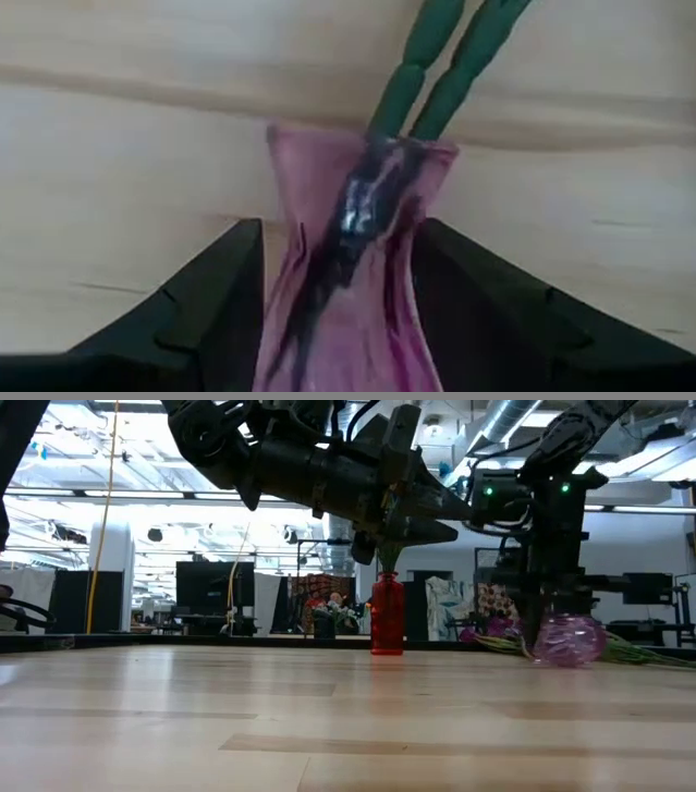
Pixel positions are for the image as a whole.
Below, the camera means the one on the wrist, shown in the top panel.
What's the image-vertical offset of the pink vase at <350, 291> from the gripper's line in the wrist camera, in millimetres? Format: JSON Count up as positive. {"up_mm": -13}
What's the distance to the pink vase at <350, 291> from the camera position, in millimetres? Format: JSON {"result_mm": 116}
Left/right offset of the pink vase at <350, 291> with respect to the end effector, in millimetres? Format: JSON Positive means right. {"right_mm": 3}
